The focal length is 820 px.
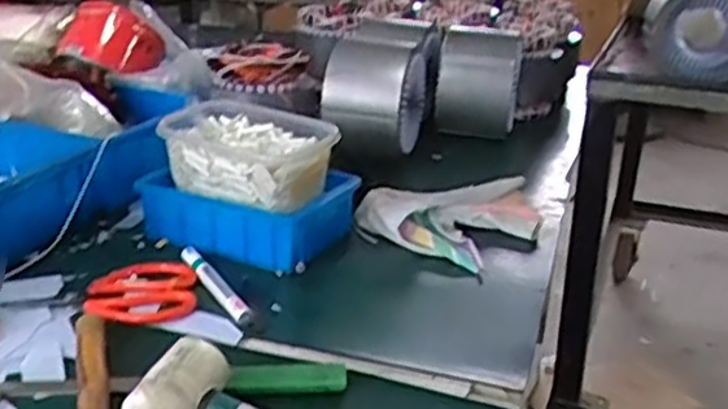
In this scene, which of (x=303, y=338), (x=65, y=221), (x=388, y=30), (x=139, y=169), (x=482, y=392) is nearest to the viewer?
(x=482, y=392)

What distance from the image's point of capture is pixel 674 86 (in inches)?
50.22

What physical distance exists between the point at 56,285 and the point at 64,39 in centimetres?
45.3

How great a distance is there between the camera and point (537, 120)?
115.0 centimetres

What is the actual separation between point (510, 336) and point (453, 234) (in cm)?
16.6

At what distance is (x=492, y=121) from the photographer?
113.6 cm

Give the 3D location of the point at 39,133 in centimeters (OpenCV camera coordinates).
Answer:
(-34.1, -7.5, 86.2)

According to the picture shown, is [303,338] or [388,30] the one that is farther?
[388,30]

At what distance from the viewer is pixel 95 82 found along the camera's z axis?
0.975 metres

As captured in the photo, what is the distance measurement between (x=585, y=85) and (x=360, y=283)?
59.5cm

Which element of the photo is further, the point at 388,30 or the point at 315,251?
the point at 388,30

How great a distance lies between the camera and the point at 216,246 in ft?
2.609

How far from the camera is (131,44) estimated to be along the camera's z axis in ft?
3.536

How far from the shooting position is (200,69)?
101.2cm

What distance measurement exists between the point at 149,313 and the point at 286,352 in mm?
123

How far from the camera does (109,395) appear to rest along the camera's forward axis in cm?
59.8

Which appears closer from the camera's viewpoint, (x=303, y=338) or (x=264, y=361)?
(x=264, y=361)

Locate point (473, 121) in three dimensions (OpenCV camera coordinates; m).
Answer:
(0.153, -0.117, 1.159)

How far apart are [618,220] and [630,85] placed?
0.923 m

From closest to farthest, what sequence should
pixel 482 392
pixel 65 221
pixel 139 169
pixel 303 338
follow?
pixel 482 392, pixel 303 338, pixel 65 221, pixel 139 169

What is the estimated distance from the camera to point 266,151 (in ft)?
2.602

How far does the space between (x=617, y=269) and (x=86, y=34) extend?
1648 mm

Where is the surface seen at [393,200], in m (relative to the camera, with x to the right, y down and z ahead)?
(0.031, -0.004, 0.865)
